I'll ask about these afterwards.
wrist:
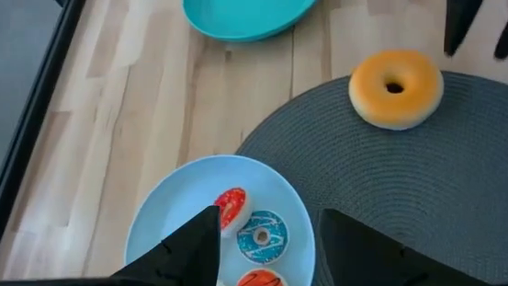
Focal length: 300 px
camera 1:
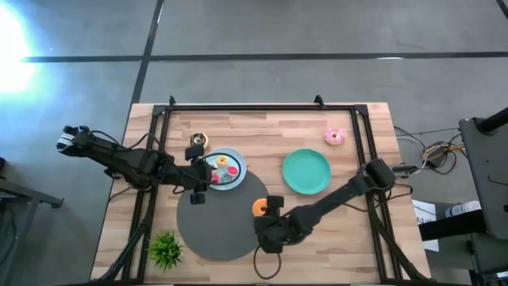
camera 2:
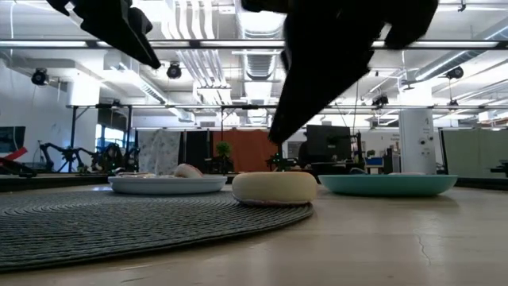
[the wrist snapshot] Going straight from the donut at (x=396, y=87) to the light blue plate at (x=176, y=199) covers 24.6cm.
